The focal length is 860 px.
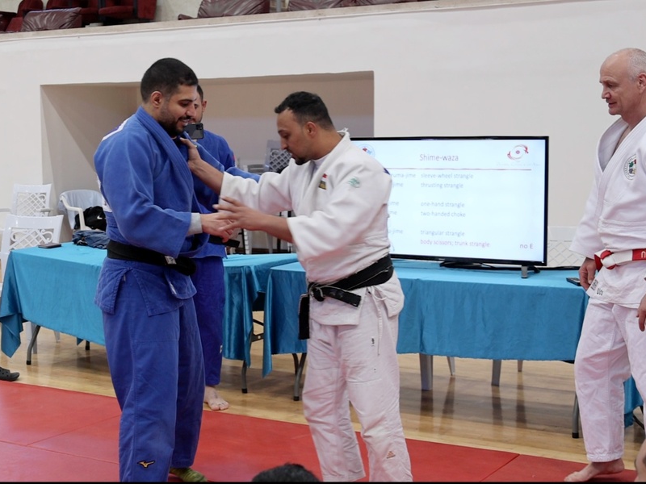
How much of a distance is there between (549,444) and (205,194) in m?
1.89

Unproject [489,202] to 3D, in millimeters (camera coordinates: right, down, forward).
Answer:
(849, -203, 4370)

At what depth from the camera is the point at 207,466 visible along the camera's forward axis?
347cm

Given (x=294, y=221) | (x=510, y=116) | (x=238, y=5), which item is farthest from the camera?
(x=238, y=5)

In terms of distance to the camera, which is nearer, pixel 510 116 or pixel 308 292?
pixel 308 292

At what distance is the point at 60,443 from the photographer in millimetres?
3735

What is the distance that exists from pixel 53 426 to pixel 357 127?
684 centimetres

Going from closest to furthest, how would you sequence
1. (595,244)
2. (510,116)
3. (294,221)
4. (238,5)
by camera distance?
1. (294,221)
2. (595,244)
3. (510,116)
4. (238,5)

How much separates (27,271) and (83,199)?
560cm

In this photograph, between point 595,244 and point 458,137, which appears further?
point 458,137

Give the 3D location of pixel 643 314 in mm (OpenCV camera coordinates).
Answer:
(1051, 237, 2806)

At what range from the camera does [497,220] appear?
14.3 feet

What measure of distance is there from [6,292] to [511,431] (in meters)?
3.14

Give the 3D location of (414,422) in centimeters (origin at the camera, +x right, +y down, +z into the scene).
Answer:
(44, 87, 414)

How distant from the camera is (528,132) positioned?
7018mm

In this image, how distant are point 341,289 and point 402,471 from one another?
2.01 feet

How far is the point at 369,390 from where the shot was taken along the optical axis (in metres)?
2.69

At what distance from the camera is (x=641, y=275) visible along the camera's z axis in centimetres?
290

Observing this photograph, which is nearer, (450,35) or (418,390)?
(418,390)

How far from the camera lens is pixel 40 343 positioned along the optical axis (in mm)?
6013

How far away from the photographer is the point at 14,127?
10641 mm

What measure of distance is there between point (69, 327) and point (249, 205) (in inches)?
96.2

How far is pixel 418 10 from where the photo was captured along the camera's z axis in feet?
24.6
